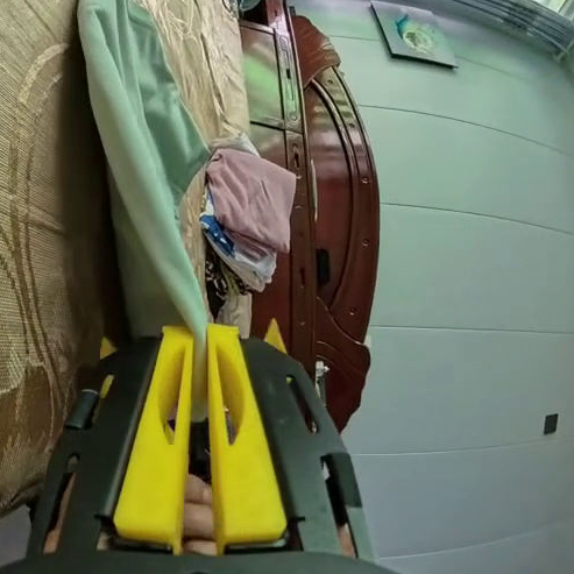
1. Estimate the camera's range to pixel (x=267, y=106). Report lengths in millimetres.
1449 millimetres or so.
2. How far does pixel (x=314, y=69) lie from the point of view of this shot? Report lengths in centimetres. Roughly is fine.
168 centimetres, roughly.
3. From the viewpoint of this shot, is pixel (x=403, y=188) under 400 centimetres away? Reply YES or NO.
YES
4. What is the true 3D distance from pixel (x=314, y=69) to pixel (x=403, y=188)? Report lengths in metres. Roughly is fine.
About 0.80 metres, straight-line.
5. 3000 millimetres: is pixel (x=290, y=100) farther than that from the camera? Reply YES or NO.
NO
